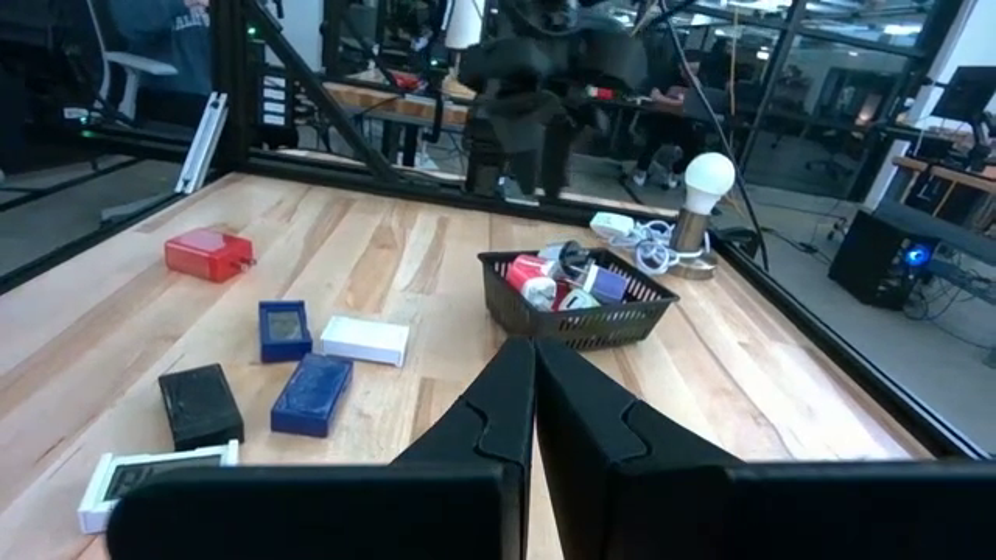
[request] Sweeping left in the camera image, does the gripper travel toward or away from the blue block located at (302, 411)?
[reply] toward
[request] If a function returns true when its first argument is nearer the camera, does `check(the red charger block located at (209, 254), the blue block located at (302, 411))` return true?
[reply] no
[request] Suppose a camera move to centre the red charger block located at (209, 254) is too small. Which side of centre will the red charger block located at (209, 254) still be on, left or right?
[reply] left
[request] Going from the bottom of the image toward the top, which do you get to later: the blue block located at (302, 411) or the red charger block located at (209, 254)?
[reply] the red charger block
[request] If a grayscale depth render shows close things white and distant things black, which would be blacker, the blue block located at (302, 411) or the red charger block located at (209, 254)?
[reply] the red charger block
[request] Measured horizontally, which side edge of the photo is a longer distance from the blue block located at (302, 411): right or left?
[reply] right
